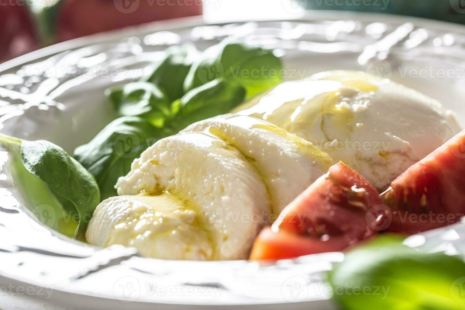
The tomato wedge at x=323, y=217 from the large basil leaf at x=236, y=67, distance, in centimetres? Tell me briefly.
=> Somewhere around 13.8 cm.
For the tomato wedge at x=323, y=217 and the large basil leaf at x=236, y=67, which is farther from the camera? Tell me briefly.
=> I think the large basil leaf.
